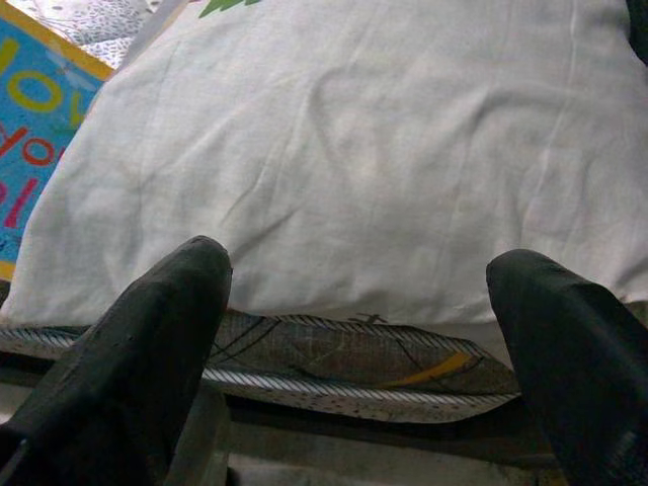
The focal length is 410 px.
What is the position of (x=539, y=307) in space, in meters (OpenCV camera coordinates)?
(0.042, 0.013, 0.081)

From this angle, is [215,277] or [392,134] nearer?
[215,277]

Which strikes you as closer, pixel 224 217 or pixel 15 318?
pixel 224 217

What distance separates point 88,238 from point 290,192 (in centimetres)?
11.5

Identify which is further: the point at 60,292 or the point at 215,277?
the point at 60,292

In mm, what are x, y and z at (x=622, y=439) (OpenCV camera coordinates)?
(43, 29, 60)

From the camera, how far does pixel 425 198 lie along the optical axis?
7.22 inches

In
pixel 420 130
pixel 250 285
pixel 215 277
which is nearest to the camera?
pixel 215 277

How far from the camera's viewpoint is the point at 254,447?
2.033 ft

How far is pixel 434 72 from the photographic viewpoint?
0.187 m

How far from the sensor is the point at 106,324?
65 mm

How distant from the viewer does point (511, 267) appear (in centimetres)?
9.5

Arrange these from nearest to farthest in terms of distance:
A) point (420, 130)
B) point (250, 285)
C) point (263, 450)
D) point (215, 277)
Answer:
1. point (215, 277)
2. point (420, 130)
3. point (250, 285)
4. point (263, 450)

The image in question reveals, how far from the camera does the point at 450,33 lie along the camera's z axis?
0.631 ft

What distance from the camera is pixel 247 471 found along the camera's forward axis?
0.603 m

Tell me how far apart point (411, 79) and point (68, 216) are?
0.186m

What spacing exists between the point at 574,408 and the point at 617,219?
161 mm

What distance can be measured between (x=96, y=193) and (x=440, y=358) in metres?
0.235

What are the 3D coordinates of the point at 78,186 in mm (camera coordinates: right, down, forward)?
(-126, -27, 210)

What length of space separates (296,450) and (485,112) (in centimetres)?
59.0

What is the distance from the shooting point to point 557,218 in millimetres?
189

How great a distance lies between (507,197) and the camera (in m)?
0.186
